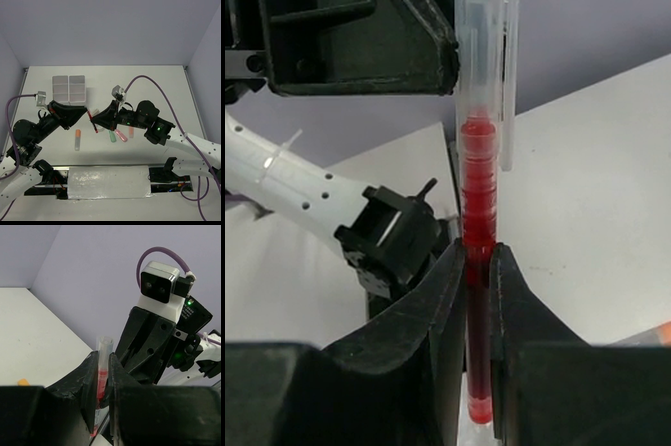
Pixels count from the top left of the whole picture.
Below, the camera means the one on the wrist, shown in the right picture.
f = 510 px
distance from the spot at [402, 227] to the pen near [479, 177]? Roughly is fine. ~0.34 m
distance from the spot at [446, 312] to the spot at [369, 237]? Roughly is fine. ~0.37 m
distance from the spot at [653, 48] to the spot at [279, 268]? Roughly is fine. ~0.62 m
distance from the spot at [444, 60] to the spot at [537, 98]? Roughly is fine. ~0.66 m
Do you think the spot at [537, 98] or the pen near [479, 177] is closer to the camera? That would be the pen near [479, 177].
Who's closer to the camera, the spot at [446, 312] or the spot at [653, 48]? The spot at [446, 312] is closer to the camera.
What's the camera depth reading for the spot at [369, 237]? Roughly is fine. Roughly 0.46 m.
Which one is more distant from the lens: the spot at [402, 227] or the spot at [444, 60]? The spot at [402, 227], by depth.
